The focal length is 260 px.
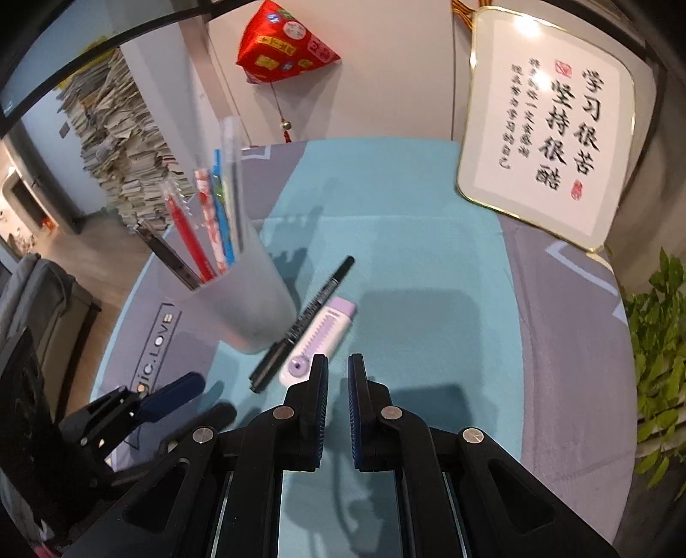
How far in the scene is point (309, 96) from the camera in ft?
1.557

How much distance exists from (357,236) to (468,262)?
0.107 m

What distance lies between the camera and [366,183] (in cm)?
29.2

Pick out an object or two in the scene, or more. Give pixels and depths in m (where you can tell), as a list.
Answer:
- white sign (549, 129)
- cup (245, 301): 0.151 m
- black pen (305, 322): 0.209 m

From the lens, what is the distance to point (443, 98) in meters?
0.410

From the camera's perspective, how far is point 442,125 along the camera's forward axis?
467 mm

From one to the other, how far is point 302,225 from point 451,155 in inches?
8.94

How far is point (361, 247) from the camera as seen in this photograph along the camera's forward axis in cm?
24.2

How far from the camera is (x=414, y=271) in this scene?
220 millimetres

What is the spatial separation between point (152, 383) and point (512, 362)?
31.7 centimetres

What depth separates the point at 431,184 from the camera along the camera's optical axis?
0.275 m

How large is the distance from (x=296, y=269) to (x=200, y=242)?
9.5 cm

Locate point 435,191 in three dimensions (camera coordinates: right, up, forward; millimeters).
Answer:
(106, 114, 268)

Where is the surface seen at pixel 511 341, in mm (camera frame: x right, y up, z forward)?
(133, -37, 173)

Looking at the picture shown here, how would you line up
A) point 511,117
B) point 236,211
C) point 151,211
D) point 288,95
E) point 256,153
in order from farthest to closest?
point 151,211 → point 288,95 → point 256,153 → point 511,117 → point 236,211

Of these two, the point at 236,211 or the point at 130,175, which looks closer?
the point at 236,211

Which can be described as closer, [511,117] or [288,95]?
[511,117]

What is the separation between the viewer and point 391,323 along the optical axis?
20.0 centimetres
